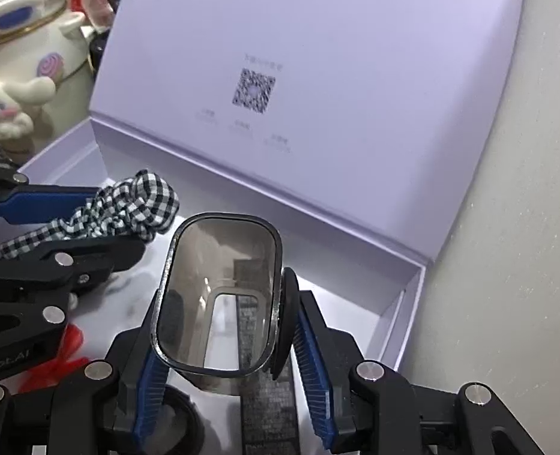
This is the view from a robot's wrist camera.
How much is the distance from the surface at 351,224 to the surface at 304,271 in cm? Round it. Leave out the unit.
5
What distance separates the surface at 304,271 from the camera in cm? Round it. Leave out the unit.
21
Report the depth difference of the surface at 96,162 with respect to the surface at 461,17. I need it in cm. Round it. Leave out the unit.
10
